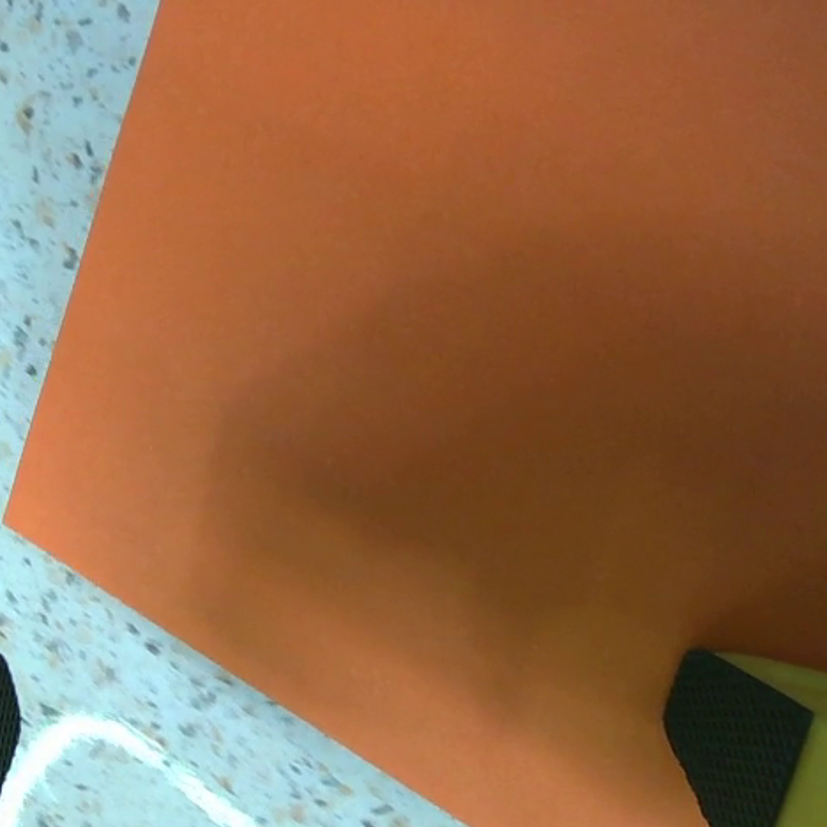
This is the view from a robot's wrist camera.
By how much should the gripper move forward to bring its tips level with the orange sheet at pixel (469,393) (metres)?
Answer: 0.022
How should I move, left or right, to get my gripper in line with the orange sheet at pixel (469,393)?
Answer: right
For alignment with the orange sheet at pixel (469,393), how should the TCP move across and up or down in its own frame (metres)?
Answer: right: 0.017, then up: 0.034
